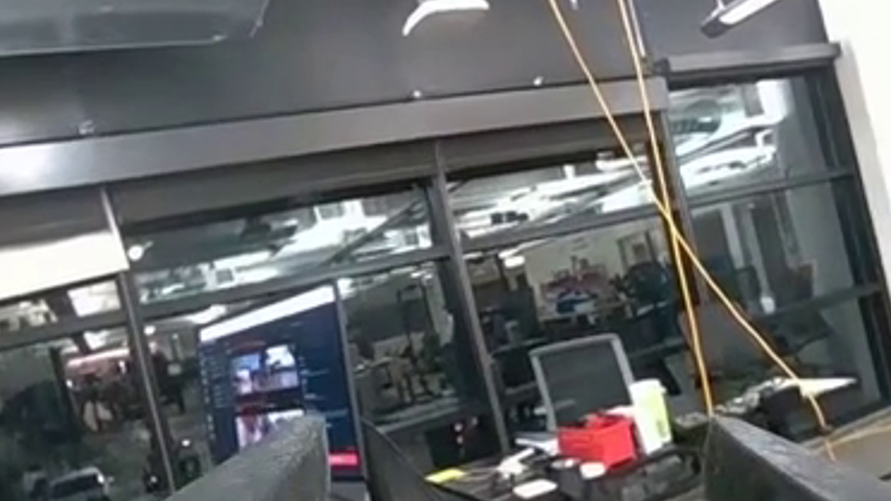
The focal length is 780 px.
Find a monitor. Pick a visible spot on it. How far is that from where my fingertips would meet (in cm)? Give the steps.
Where the fingertips would meet: pixel (531, 443), depth ≈ 10.9 cm
Monitor: pixel (580, 367), depth ≈ 357.2 cm
Forward = object depth - fingertip depth = 357.2 - 10.9 = 346.3 cm
Right of the fingertips ≈ 56.5 cm
Down from the fingertips ≈ 24.4 cm
Total distance = √(forward² + right² + down²) = √(346.3² + 56.5² + 24.4²) = 351.7 cm
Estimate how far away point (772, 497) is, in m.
0.09
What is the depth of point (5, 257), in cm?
307.7
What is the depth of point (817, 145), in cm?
530.0
